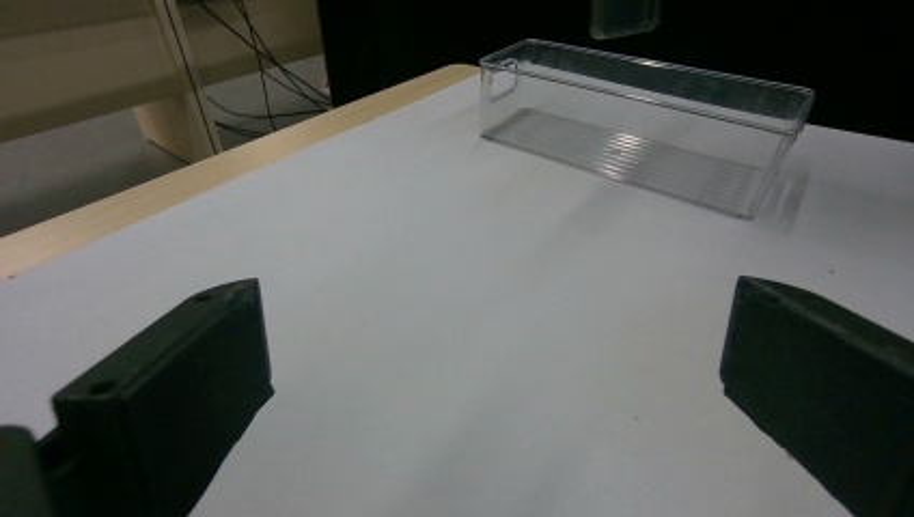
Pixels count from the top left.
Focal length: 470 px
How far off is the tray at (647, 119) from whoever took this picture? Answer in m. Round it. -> 0.38 m
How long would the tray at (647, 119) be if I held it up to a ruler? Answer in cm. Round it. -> 25 cm
